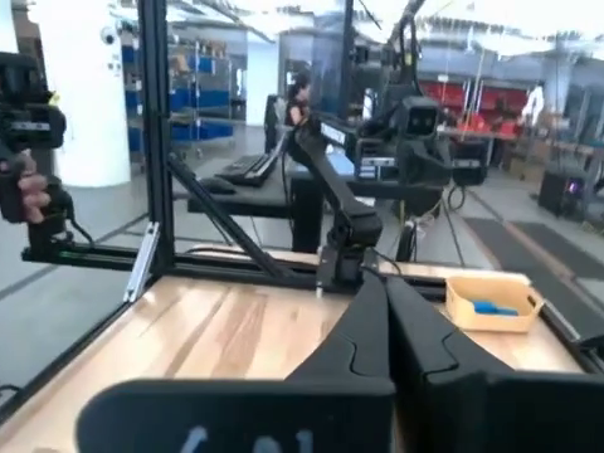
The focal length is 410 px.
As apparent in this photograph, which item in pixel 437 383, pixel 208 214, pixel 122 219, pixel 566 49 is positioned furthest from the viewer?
pixel 566 49

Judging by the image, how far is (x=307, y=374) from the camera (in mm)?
60

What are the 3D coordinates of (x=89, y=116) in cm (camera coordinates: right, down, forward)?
(-199.3, -104.1, 402.8)

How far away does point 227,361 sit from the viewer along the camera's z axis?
1.899 ft

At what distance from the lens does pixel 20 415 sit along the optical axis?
0.475 m

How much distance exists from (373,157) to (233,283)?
40.4cm

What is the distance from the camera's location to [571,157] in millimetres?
4247

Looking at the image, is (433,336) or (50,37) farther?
(50,37)

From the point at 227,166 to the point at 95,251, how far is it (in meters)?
0.655

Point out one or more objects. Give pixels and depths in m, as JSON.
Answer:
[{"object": "yellow-orange tray", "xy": [472, 318], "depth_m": 0.670}, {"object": "blue block", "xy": [493, 306], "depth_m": 0.718}]

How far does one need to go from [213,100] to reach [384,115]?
3.817 meters

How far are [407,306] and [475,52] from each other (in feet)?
15.908

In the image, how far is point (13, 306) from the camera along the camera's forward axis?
7.499 feet

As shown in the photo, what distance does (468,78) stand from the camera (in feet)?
13.956

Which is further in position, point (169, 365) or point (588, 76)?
point (588, 76)

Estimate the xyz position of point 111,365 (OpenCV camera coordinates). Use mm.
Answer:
(-252, 185, 561)

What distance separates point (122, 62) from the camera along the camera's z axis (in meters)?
4.197

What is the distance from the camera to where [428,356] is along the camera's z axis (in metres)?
0.064
